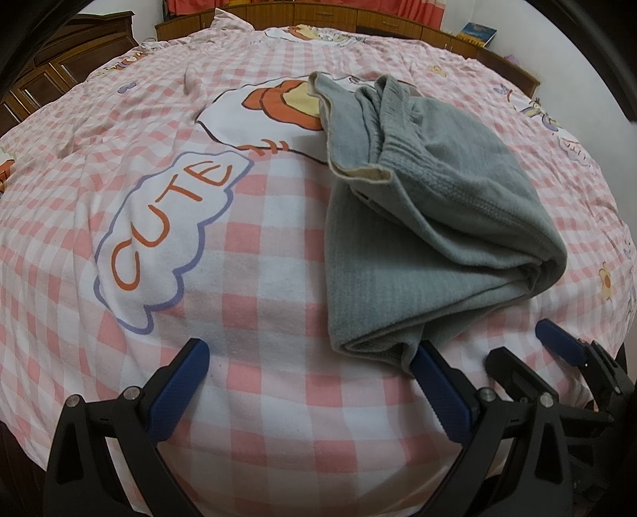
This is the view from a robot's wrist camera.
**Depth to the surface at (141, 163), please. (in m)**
0.138 meters

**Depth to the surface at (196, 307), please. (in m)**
0.096 meters

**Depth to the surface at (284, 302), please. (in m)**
0.098 meters

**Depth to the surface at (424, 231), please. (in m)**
0.084 meters

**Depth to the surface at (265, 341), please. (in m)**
0.095 meters

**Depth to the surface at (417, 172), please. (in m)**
0.080 meters

